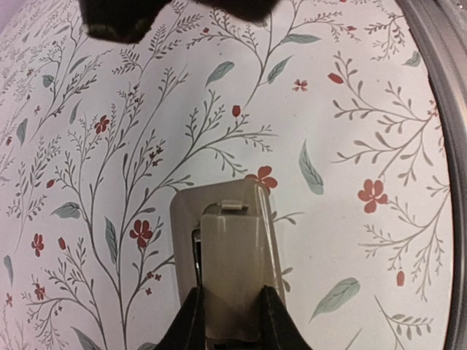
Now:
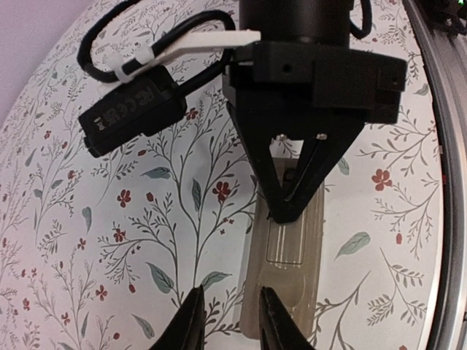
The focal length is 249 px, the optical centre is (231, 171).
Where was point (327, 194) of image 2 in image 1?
[293, 228]
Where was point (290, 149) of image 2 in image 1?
[232, 163]
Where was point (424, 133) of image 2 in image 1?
[423, 118]
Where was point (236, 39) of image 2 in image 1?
moved
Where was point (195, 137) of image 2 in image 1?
[106, 157]
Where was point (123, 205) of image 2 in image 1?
[38, 254]
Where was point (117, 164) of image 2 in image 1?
[28, 200]
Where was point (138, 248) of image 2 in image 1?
[60, 309]
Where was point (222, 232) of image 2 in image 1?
[148, 292]
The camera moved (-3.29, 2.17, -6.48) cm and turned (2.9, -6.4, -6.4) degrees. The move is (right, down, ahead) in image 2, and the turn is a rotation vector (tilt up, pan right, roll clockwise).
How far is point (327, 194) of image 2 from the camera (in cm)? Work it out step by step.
Same point in image 1: (293, 228)
Lens distortion: too large to triangulate
Depth by eye ≈ 18.2 cm
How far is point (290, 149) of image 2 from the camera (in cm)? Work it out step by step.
Same point in image 1: (232, 163)
Lens distortion: small
Without the rotation = (232, 163) rotated by (-2.9, 6.4, 6.4) degrees = (260, 177)
Parallax in x = 260 - 290 = -30 px
Pixels from centre = 260 - 231 = 29 px
Depth = (focal length * move right - pixels from centre * move ahead) / parallax = (249 * (-3.29) - 29 * (-6.48)) / (-30) = (-819.21 - (-187.92)) / (-30) = -631.29 / (-30) = 21.0 cm
